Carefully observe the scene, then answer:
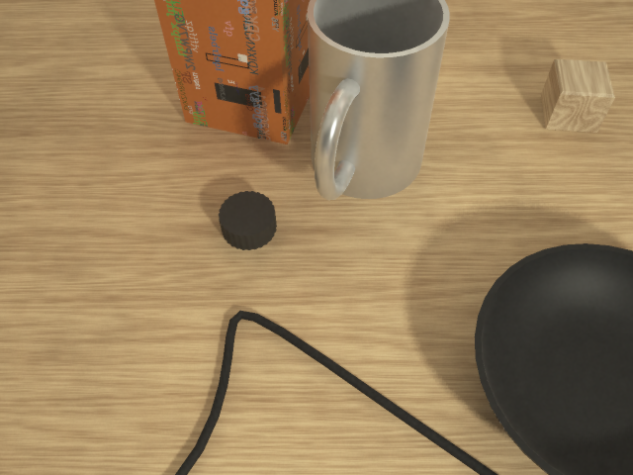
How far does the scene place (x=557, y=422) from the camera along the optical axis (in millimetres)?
281

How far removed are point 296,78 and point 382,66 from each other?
9.8 centimetres

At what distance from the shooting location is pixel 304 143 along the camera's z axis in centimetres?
38.6

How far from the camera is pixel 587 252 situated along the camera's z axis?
304 mm

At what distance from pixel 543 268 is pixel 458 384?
0.072 m

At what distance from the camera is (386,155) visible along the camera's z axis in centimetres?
33.1

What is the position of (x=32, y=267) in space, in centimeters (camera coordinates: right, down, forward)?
(-15.5, 1.6, 33.6)

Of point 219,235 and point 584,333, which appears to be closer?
point 584,333

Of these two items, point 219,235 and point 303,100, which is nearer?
point 219,235

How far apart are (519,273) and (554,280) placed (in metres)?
0.023

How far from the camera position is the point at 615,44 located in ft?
1.439

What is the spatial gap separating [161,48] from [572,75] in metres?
0.277

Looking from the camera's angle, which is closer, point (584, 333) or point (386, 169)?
point (584, 333)

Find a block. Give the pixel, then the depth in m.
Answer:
(577, 95), 0.365 m

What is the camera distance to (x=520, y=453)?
0.277 meters

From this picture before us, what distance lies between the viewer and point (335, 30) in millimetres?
334

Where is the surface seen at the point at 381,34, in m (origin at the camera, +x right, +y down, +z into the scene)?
(0.036, -0.113, 0.343)

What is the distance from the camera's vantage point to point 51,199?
1.192 feet
